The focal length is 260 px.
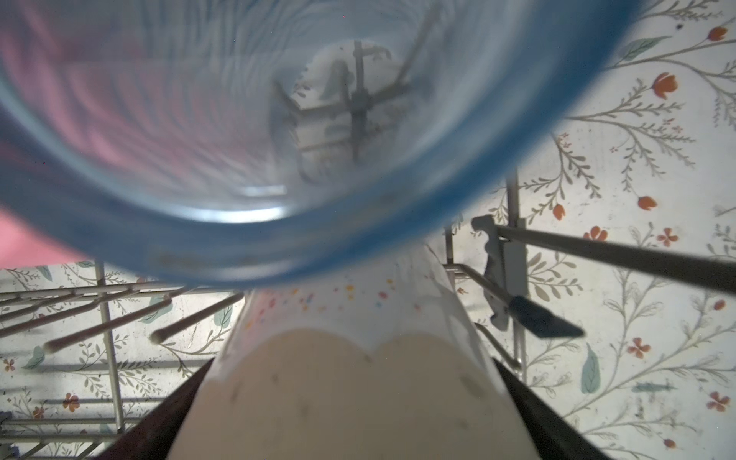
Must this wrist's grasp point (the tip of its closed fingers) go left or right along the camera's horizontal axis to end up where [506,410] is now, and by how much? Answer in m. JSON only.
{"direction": "right", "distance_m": 0.040}

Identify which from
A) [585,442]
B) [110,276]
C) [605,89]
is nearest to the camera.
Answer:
[585,442]

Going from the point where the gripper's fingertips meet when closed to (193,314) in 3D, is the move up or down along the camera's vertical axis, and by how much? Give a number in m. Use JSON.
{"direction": "down", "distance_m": 0.021}

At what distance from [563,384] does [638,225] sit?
4.67 inches

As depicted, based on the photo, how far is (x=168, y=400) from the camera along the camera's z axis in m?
0.068

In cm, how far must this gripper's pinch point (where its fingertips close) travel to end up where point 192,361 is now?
19.3

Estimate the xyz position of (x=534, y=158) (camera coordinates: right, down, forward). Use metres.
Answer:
(0.129, -0.044, 0.184)

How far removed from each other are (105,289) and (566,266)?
1.216 ft

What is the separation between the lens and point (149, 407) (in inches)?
8.82

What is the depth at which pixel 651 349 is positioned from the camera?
0.599ft

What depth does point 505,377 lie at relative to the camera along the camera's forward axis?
0.082 m

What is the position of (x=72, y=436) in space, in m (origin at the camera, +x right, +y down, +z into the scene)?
(-0.255, 0.181, 0.233)

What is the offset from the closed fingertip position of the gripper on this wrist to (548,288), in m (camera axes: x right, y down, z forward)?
(0.143, -0.007, 0.093)

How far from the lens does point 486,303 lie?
19.3 cm

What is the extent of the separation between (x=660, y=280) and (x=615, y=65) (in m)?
0.143

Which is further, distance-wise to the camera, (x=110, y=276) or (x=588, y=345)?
(x=110, y=276)

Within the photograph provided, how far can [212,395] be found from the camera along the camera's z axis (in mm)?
62

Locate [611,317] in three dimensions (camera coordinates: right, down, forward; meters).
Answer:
(0.185, 0.063, 0.184)

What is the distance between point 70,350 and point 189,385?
267mm

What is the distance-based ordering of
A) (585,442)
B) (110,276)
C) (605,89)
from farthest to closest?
1. (110,276)
2. (605,89)
3. (585,442)

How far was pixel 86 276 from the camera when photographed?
0.734 ft

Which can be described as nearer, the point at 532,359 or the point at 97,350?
the point at 532,359

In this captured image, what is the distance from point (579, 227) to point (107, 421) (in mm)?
416

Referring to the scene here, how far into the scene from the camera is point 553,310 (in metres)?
0.188

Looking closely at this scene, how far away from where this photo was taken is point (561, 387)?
0.190m

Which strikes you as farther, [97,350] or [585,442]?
[97,350]

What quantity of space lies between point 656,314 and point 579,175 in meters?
0.106
